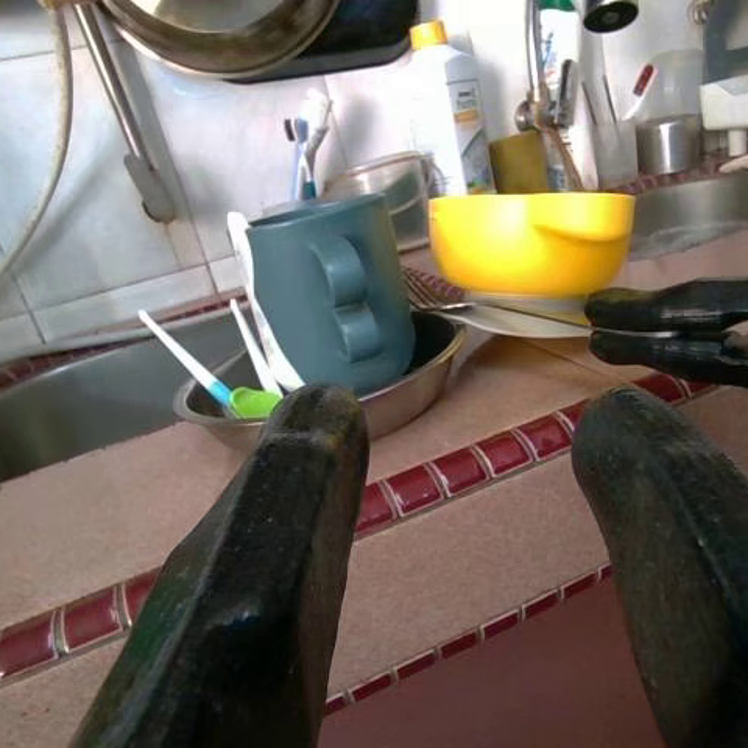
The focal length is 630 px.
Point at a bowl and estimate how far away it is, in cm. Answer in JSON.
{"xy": [552, 245], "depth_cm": 28.0}
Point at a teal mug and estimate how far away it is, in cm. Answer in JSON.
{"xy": [331, 292], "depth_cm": 25.9}
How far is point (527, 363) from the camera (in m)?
0.317
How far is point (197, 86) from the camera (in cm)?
66.9
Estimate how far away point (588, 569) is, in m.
0.278
